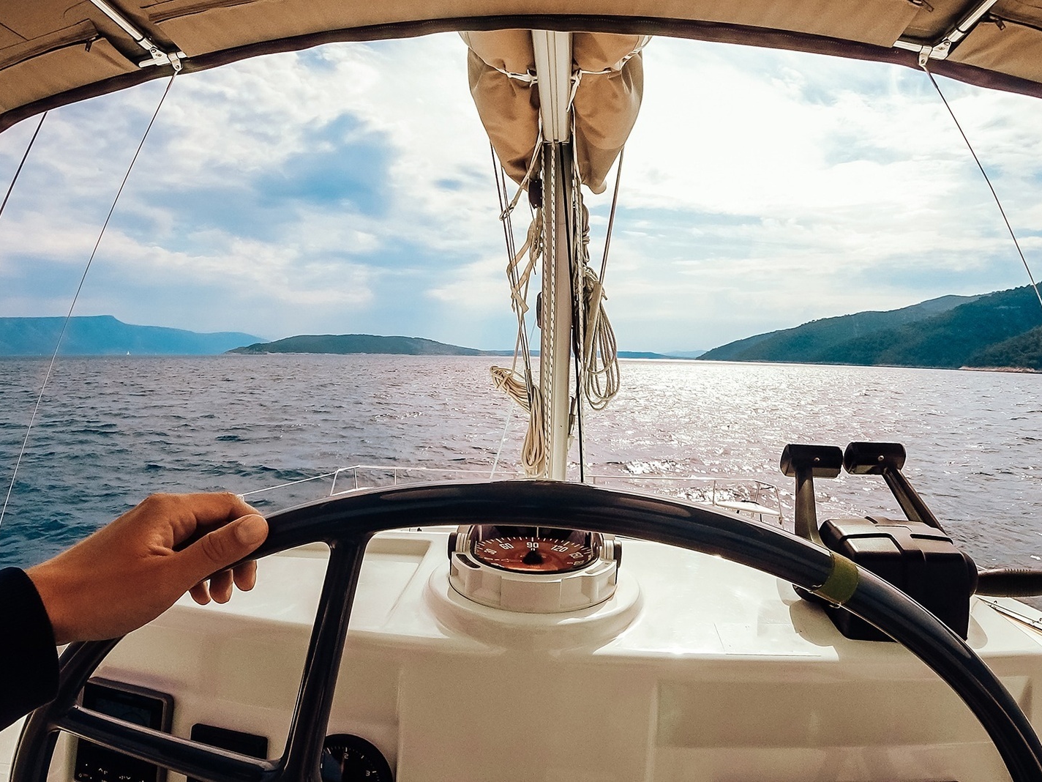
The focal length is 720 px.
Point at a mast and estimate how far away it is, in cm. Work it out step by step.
Position in the image: (557, 244)
Opposite edges: (557, 35), (557, 477)
Apparent size = 477 - 35 = 442 px
True size ≈ 163.8 cm
Distance from the camera = focal length * true size / apparent size = 720 * 163.8 / 442 = 266.8 cm
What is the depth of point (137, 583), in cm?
95.4
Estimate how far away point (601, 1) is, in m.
1.78
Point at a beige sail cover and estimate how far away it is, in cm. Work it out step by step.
Position in the image: (590, 100)
Opposite edges: (470, 86), (637, 106)
Apparent size = sqrt((637 - 470)^2 + (106 - 86)^2) = 168 px
True size ≈ 58.0 cm
Distance from the camera = focal length * true size / apparent size = 720 * 58.0 / 168 = 248.6 cm
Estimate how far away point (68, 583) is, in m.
0.94
